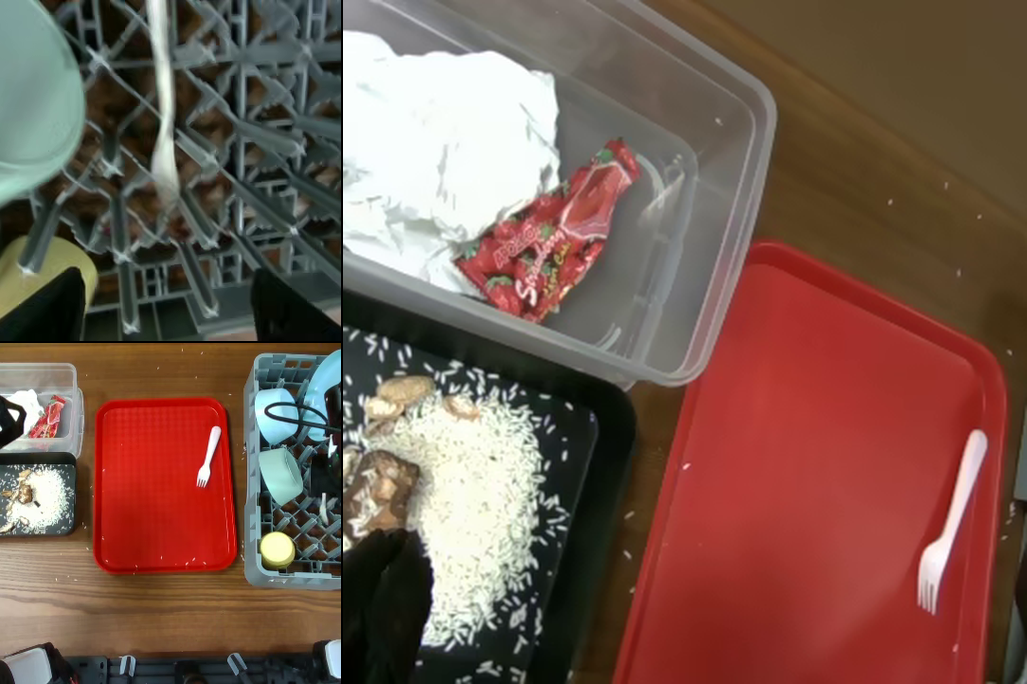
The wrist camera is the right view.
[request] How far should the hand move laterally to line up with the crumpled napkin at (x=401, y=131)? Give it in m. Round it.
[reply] left by 0.17 meters
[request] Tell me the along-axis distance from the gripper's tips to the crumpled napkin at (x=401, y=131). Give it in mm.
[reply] 267 millimeters
